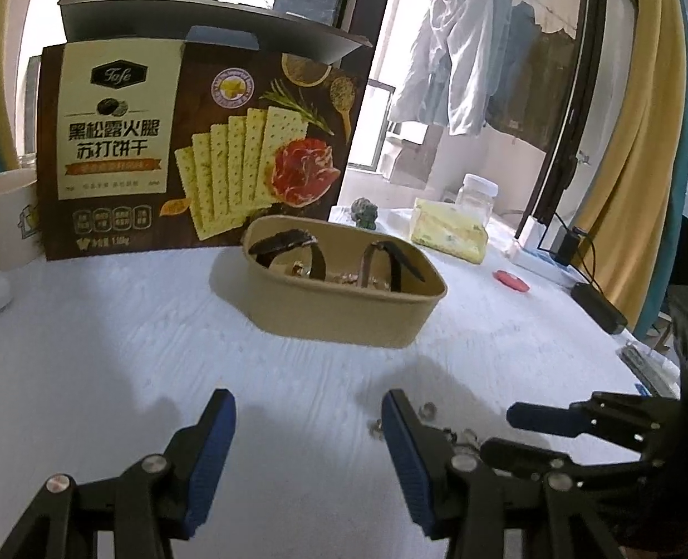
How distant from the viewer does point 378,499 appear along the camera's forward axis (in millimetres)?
158

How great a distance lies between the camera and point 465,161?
2311mm

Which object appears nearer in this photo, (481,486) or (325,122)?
(481,486)

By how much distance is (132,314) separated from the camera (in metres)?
0.225

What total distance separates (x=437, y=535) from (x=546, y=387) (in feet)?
0.951

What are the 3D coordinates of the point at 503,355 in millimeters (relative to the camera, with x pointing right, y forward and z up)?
(162, 311, -72)

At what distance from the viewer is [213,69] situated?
24.7 cm

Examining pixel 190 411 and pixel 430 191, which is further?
pixel 430 191

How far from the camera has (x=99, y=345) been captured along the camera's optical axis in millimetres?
189

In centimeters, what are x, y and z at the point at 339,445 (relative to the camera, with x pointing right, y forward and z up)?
(-0.1, 18.5, -9.7)

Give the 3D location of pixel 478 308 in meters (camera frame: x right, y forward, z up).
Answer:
(0.160, 0.382, -0.031)

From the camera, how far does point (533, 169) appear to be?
1.822m

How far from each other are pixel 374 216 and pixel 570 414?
1.275 feet

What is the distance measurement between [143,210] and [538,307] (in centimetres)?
50.5

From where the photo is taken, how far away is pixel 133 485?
5.8 cm

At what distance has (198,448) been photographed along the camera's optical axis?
0.077m

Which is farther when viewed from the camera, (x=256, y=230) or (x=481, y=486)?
(x=256, y=230)

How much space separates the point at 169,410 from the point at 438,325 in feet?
0.830

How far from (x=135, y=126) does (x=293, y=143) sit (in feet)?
0.521

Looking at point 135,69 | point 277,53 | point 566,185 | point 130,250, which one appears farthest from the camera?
point 566,185

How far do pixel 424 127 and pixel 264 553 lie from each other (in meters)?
2.418

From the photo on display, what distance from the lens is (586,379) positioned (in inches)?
12.43

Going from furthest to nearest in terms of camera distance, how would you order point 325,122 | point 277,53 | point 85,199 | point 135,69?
point 325,122
point 277,53
point 85,199
point 135,69
